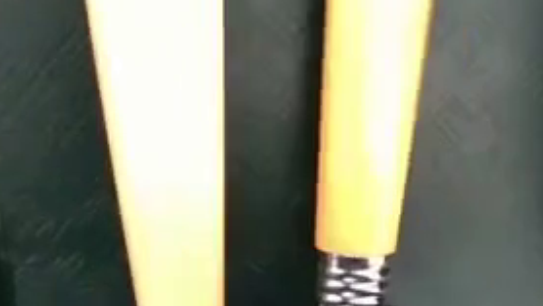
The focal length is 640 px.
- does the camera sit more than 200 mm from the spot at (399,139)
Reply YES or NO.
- NO
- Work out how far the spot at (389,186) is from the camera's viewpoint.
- about 92 mm
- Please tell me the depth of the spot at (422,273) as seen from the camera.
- about 105 mm
